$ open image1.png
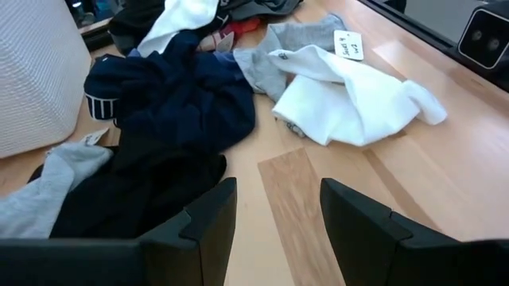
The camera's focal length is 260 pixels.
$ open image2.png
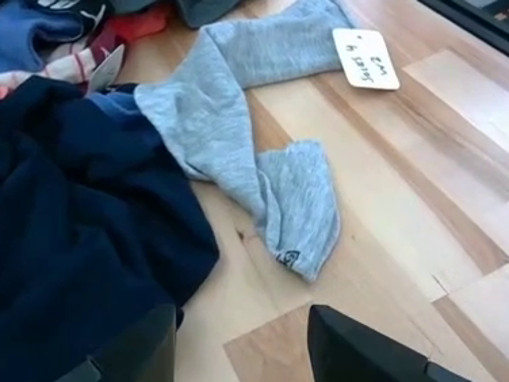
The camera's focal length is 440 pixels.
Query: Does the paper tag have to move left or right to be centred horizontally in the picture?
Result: left
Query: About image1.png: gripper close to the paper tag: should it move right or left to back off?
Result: left
